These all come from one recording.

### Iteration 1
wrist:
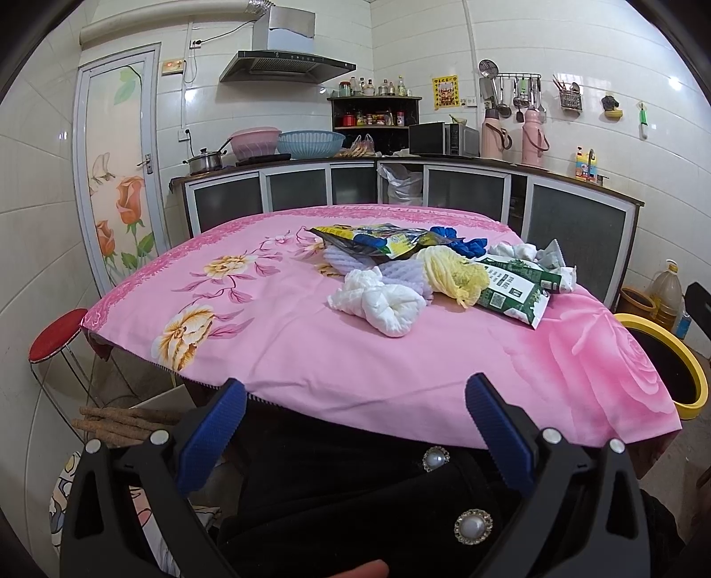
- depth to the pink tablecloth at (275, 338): 23.1cm
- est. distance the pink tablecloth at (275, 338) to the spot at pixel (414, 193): 184.0cm
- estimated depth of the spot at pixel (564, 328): 22.5cm
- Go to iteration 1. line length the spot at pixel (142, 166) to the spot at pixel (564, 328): 229.1cm

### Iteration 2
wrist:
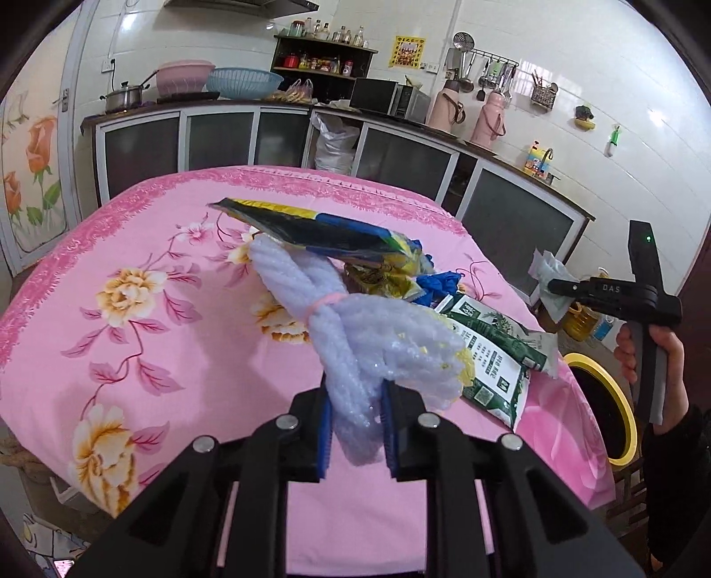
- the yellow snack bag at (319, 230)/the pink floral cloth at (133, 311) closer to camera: the yellow snack bag
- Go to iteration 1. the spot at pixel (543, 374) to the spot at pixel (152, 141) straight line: 227.0cm
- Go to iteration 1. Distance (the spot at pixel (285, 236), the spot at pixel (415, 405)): 47.6cm

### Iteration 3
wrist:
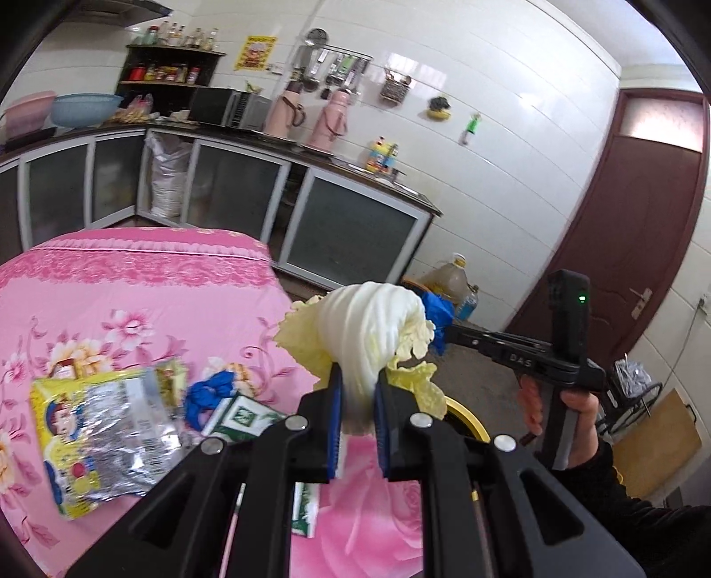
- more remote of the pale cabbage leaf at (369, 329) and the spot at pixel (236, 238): the spot at pixel (236, 238)
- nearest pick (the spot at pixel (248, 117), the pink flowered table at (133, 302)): the pink flowered table at (133, 302)
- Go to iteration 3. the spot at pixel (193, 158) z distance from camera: 116.8cm
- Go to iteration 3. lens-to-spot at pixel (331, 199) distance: 124.4cm

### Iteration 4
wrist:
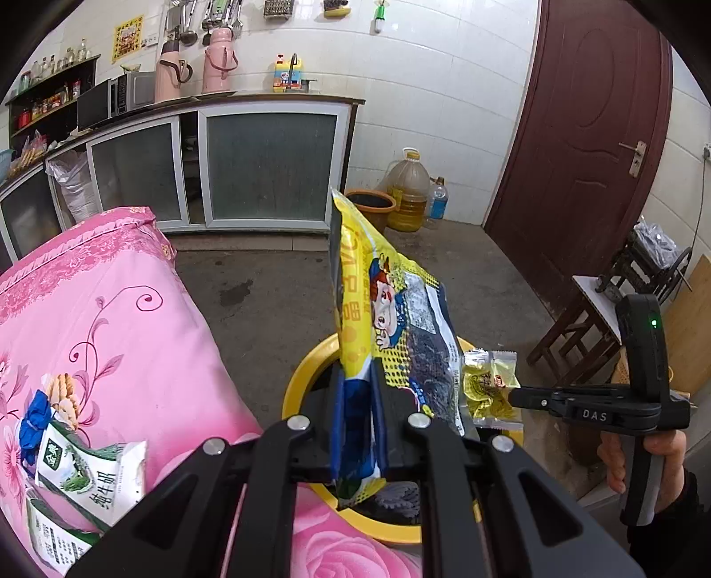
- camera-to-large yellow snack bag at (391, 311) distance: 15.0cm
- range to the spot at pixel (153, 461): 13.9cm

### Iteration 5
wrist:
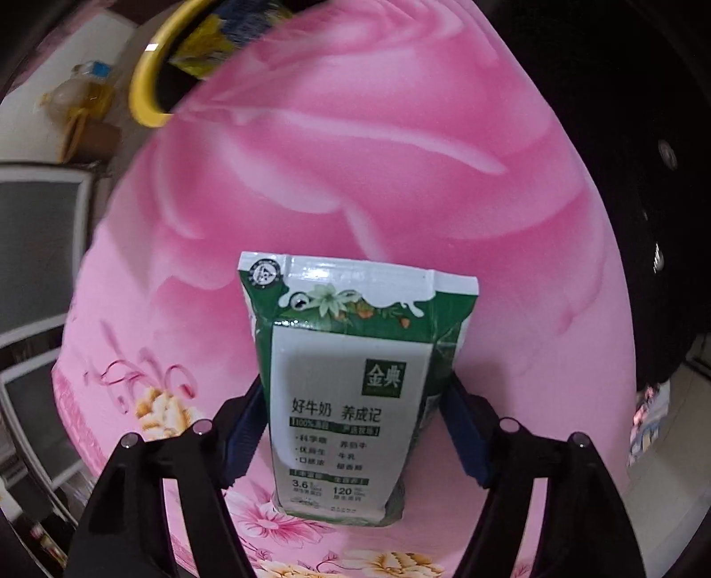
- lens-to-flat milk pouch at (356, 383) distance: 8.9cm
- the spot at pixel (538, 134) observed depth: 8.9cm
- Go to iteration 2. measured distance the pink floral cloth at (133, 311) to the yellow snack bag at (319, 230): 22.7cm
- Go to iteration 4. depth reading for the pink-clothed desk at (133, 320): 23.0cm
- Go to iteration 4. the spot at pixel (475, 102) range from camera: 127.3cm
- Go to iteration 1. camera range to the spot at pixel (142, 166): 132.0cm
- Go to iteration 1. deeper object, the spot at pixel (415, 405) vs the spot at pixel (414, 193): the spot at pixel (414, 193)
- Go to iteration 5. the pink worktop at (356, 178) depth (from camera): 10.2cm
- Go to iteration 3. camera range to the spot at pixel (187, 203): 131.9cm
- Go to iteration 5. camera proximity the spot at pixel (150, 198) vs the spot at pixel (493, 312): the spot at pixel (493, 312)
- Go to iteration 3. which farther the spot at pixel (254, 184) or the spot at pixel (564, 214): the spot at pixel (564, 214)
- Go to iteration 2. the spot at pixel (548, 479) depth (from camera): 4.7cm
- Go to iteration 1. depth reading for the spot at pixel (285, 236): 55.7cm
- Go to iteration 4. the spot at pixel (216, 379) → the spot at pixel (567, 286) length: 157.1cm
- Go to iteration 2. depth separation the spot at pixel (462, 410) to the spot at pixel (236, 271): 7.8cm
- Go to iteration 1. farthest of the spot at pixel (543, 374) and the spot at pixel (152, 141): the spot at pixel (152, 141)
